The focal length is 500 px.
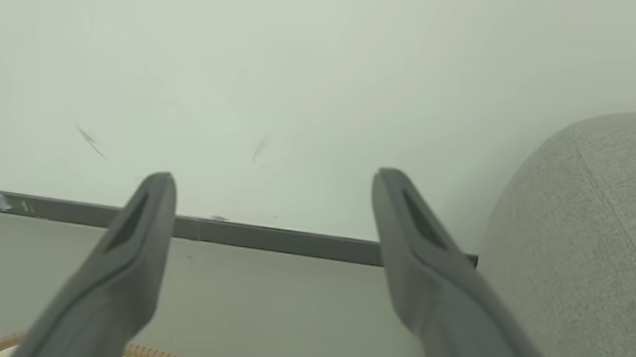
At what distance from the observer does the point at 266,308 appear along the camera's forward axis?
0.69 meters

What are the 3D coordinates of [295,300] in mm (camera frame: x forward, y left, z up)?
(705, 30, -171)

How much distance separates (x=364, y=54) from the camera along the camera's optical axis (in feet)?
1.84

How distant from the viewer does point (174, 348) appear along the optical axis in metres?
0.62

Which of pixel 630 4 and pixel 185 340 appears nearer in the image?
pixel 630 4

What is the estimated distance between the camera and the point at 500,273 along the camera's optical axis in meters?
0.49

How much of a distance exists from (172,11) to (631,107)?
50.4 centimetres

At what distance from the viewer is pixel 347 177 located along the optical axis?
2.187 feet

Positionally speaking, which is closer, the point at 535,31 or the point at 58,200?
the point at 535,31

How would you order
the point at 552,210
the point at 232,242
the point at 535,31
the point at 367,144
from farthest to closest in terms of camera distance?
1. the point at 232,242
2. the point at 367,144
3. the point at 535,31
4. the point at 552,210

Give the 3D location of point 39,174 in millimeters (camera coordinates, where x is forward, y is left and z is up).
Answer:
(747, 443, 6)

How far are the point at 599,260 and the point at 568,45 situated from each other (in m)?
0.26

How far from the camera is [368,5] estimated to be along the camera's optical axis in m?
0.53

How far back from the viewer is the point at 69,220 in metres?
0.79

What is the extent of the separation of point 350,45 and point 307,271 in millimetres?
347

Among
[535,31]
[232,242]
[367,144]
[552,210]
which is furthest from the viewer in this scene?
[232,242]

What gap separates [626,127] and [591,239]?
0.13 metres

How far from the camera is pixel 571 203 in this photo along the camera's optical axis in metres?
0.41

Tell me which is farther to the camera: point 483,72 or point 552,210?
point 483,72

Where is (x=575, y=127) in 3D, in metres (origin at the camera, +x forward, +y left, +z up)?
(0.484, -0.232, 0.047)

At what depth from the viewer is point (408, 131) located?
611mm

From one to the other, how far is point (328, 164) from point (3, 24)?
0.46 m

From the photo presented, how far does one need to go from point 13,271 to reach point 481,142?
682mm
